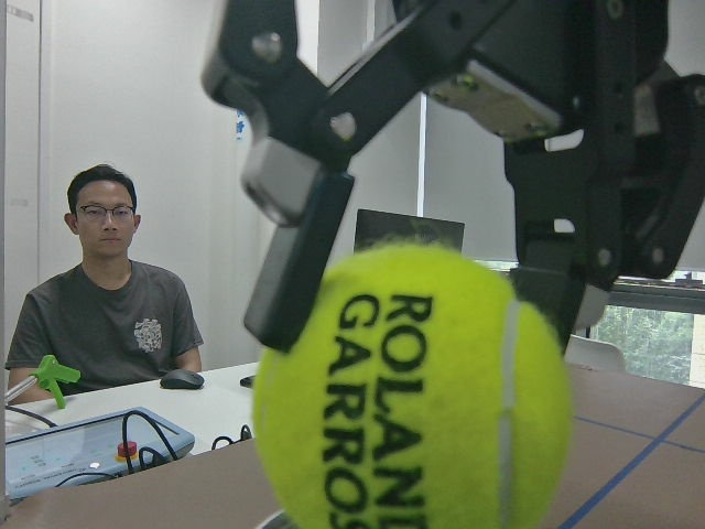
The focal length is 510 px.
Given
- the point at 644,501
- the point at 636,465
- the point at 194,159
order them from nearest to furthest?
the point at 644,501 → the point at 636,465 → the point at 194,159

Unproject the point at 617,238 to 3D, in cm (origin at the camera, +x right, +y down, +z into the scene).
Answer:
(7.0, -0.7, 13.6)

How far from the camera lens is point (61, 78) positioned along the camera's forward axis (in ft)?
7.266

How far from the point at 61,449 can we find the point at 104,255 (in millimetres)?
769

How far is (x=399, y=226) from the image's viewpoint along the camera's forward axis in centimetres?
111.8

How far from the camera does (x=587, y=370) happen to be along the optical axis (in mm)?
1179

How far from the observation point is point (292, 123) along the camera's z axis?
3.96 inches

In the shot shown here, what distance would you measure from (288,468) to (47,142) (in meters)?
2.528

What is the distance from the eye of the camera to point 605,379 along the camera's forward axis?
1.109 meters

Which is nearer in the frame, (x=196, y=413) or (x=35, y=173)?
(x=196, y=413)

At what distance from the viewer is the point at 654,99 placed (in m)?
0.143

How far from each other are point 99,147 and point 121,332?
4.068 feet

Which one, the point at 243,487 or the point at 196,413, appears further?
the point at 196,413

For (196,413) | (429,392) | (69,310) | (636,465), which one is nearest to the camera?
(429,392)

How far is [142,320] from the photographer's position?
4.946 ft

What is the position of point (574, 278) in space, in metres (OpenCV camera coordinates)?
(0.061, 0.003, 0.139)

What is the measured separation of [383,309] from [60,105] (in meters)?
2.575

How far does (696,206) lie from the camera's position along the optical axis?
14.8 cm

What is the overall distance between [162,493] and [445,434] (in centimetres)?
57.3

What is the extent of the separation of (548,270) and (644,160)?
4.3cm

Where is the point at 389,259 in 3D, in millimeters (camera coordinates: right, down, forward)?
(8, -1, 105)

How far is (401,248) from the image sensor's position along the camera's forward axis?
10.9cm

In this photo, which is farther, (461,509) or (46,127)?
(46,127)
